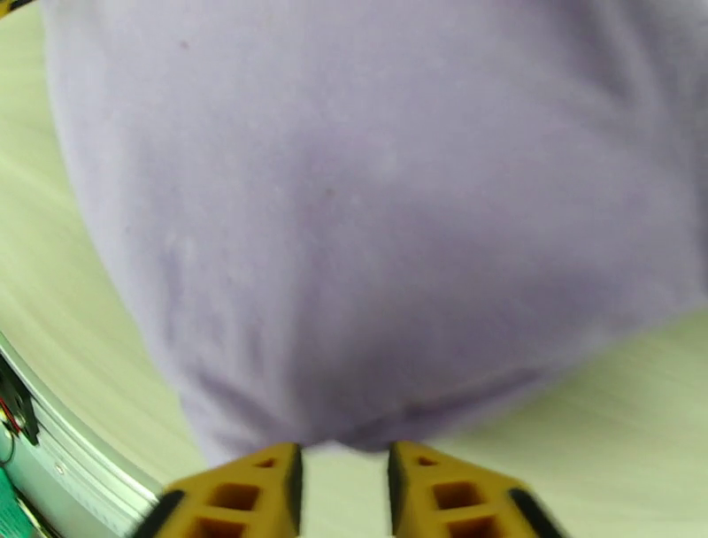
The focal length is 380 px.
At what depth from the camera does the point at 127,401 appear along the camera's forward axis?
0.449ft

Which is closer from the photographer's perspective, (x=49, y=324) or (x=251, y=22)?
(x=251, y=22)

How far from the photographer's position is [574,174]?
78mm

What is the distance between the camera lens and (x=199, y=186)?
0.330ft

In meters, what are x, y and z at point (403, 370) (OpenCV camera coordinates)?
(0.014, 0.026, 0.099)

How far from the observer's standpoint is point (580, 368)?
3.56 inches

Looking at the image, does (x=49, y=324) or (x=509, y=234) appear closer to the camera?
(x=509, y=234)

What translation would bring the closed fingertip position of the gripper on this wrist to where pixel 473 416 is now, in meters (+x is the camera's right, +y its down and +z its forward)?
(0.033, -0.008, 0.008)

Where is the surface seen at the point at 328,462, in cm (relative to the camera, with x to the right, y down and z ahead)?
(-0.8, 6.6, 11.9)

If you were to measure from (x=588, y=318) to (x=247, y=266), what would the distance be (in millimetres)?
96

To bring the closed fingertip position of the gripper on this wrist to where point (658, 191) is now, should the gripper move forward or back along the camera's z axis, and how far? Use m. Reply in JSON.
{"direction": "back", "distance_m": 0.018}

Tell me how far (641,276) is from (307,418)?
110 millimetres

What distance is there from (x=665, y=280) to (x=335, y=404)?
10.7 cm

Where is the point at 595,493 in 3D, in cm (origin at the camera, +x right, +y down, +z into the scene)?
(9.6, 8.7, 10.0)

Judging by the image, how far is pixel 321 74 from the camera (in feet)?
0.279

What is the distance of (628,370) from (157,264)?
15.6 cm

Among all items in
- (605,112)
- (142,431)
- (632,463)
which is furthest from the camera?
(142,431)

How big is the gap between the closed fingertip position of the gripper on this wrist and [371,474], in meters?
0.034

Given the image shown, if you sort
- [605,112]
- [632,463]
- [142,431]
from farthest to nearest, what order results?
1. [142,431]
2. [632,463]
3. [605,112]

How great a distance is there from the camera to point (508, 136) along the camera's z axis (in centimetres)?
8.0

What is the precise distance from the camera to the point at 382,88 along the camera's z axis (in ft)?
0.273

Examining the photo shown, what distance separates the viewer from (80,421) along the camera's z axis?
158 millimetres

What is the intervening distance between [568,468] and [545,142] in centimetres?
10.8

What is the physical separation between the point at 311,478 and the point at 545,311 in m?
0.100

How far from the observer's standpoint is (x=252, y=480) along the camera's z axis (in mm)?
67

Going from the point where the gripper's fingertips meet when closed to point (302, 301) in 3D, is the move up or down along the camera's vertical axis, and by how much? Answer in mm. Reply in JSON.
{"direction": "up", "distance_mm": 41}
